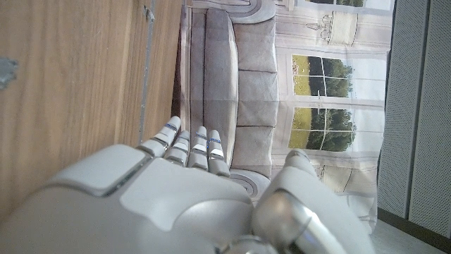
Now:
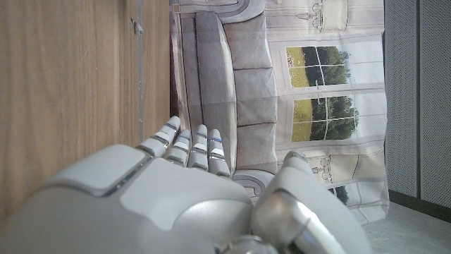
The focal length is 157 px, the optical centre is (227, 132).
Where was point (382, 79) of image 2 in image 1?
[382, 96]
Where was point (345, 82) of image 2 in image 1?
[346, 96]
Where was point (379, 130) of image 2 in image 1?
[375, 147]
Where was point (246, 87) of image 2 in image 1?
[249, 88]
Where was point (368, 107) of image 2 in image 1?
[366, 123]
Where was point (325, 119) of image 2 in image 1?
[323, 130]
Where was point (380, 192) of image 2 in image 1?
[369, 208]
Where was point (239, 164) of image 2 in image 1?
[235, 163]
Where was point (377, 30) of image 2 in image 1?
[383, 49]
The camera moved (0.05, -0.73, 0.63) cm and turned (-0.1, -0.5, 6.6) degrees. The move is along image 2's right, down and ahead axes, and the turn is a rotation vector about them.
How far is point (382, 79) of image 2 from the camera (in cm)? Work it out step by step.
Same point in image 1: (382, 96)
Lens distortion: small
Without the rotation = (382, 96) rotated by (0.1, 0.5, -6.6) degrees = (380, 78)
Parallax in x = 380 - 382 = -2 px, too small to triangulate
Depth ≈ 62.3 cm
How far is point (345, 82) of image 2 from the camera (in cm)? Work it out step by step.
Same point in image 1: (346, 96)
Lens distortion: small
Without the rotation = (346, 96) rotated by (0.1, 0.5, -6.6) degrees = (343, 82)
Parallax in x = 343 - 345 = -2 px, too small to triangulate
Depth ≈ 60.1 cm
